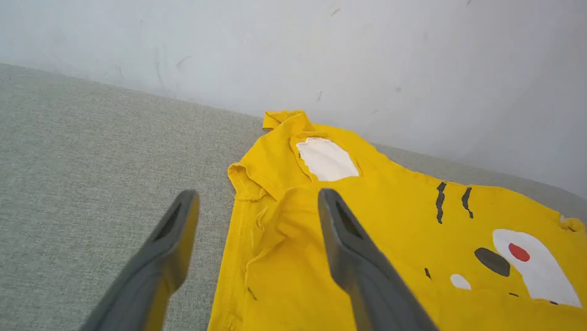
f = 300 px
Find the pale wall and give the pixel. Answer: x=309, y=19
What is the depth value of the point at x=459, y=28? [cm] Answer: 46.2 centimetres
